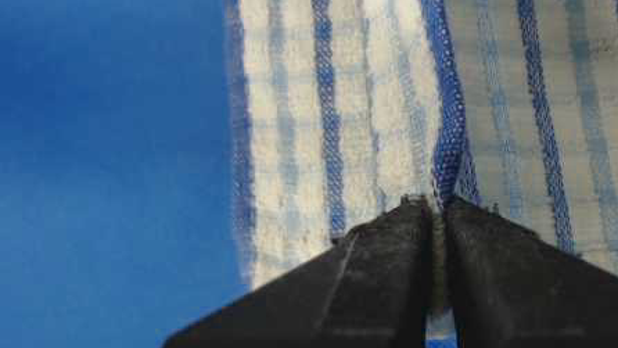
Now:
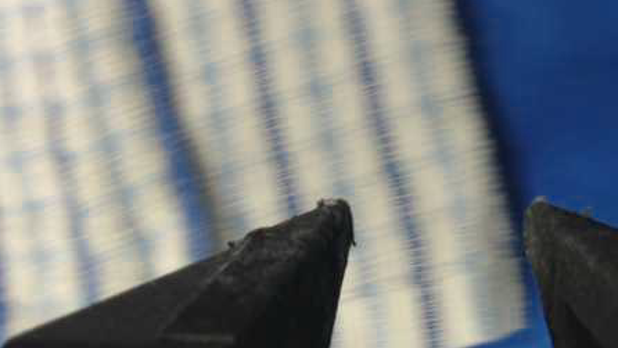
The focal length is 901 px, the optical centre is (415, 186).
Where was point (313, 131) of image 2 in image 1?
[574, 96]
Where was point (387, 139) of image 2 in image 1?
out of view
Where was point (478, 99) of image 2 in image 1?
out of view
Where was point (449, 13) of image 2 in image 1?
out of view
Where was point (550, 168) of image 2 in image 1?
out of view
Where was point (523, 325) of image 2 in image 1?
out of view
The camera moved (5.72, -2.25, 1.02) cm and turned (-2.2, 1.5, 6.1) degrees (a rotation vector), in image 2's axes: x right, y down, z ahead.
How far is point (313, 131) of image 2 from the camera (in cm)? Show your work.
Match in image 1: (574, 96)
Lens distortion: small
With the camera's turn undone = (574, 96) rotated by (2.2, -1.5, -6.1) degrees = (538, 46)
Shift in x = 538 - 313 = 225 px
Pixels from centre = 538 - 415 = 123 px
Depth = (focal length * move right - pixels from centre * move ahead) / shift = (901 * 5.72 - 123 * 1.02) / 225 = (5153.72 - 125.46) / 225 = 5028.26 / 225 = 22.3 cm
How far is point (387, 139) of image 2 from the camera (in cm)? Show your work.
Match in image 1: out of view, so can't triangulate
Estimated depth: about 22.2 cm
